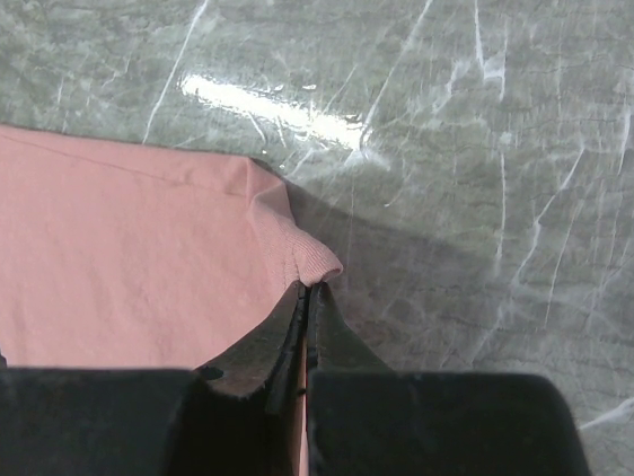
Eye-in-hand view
the surface at (21, 289) camera distance ... 32.5 centimetres
measured depth of the surface at (228, 194) ... 25.0 centimetres
measured depth of the surface at (554, 316) ... 20.1 centimetres
the surface at (385, 202) depth from viewpoint ... 22.3 centimetres
line length the surface at (228, 194) to the surface at (582, 139) ... 17.7 centimetres
